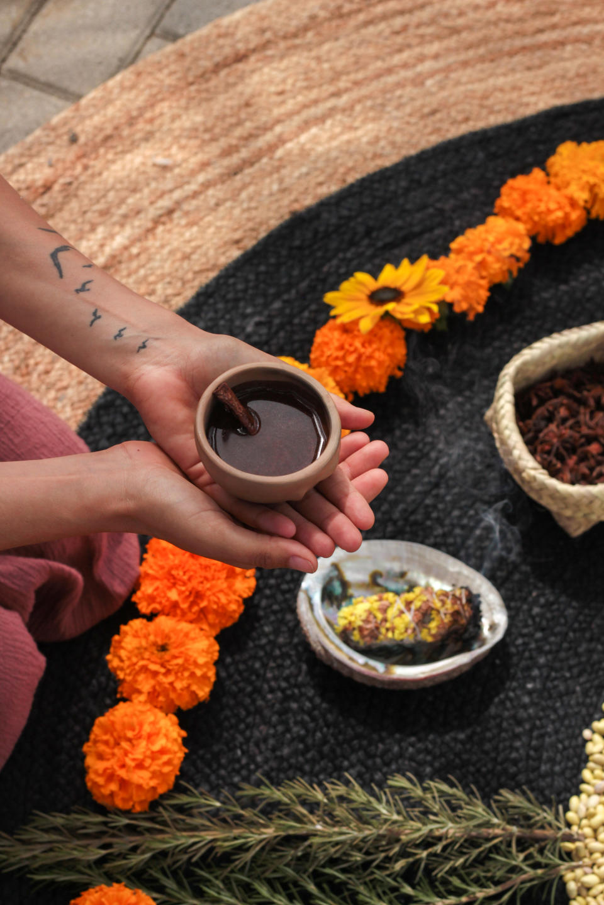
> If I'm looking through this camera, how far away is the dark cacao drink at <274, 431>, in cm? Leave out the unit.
65.4
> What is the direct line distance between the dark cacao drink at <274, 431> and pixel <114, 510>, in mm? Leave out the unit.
115
